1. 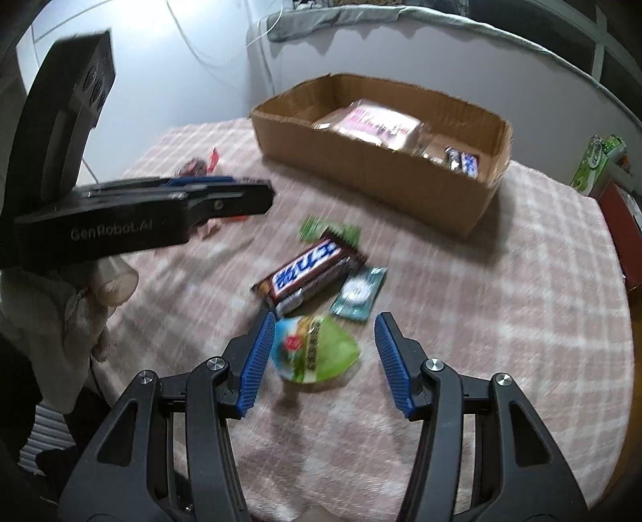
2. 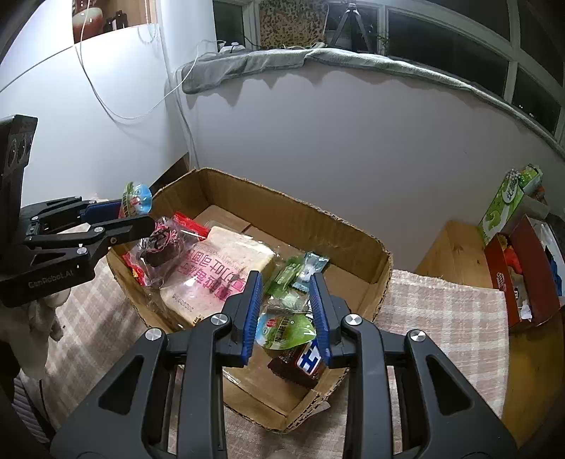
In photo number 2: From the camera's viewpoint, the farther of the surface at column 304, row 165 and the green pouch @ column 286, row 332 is the surface at column 304, row 165.
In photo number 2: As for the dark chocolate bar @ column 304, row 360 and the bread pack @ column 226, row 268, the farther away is the bread pack.
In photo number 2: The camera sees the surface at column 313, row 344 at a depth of 15 cm.
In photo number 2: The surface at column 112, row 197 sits 47 cm from the camera.
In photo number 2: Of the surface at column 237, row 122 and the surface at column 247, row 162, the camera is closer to the surface at column 237, row 122.
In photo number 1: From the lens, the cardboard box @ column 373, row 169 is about 19 cm away.
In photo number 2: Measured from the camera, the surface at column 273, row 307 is 18 cm away.
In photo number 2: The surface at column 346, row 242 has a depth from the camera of 20 cm.
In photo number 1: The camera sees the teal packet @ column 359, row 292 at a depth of 16 cm.
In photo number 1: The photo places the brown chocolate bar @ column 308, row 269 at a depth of 16 cm.
